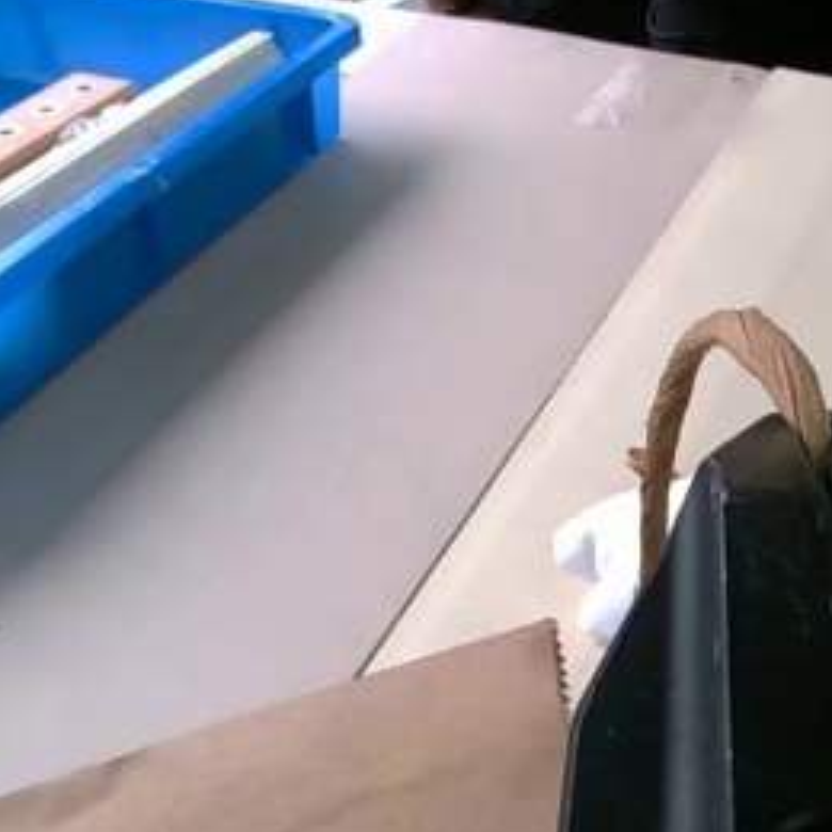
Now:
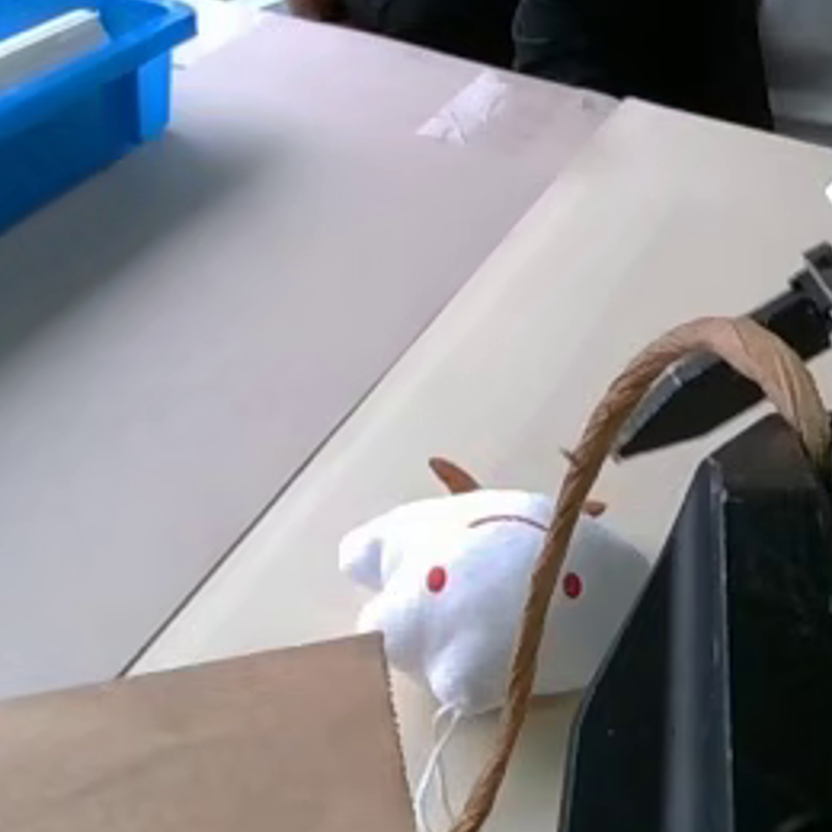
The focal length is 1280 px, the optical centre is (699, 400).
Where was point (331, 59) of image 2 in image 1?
[483, 54]
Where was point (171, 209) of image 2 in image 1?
[353, 217]
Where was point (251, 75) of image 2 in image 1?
[412, 77]
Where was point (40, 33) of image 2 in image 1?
[220, 59]
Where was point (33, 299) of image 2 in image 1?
[238, 314]
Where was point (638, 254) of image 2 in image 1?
[804, 228]
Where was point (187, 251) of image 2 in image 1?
[372, 257]
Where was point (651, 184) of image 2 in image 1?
[809, 154]
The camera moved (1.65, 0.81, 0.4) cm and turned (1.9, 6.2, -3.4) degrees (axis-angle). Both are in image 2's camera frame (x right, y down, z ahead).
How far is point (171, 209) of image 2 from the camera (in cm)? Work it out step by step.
Match in image 1: (353, 217)
Lens distortion: small
Corrected for the turn = (353, 217) rotated by (-1.9, -6.2, 3.4) degrees = (212, 229)
Disparity in x = 212 - 171 = 41 px
Pixels from centre = 212 - 699 = -487 px
Depth = (focal length × move right - pixels from centre × move ahead) / disparity = (1280 × 1.65 - (-487) × 0.4) / 41 = (2112 - (-194.8)) / 41 = 2306.8 / 41 = 56.3 cm
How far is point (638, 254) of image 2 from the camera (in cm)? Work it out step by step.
Match in image 1: (804, 228)
Lens distortion: small
Corrected for the turn = (804, 228) rotated by (-1.9, -6.2, 3.4) degrees = (674, 274)
Disparity in x = 674 - 638 = 36 px
Pixels from centre = 674 - 699 = -25 px
Depth = (focal length × move right - pixels from centre × move ahead) / disparity = (1280 × 1.65 - (-25) × 0.4) / 36 = (2112 - (-10)) / 36 = 2122 / 36 = 58.9 cm
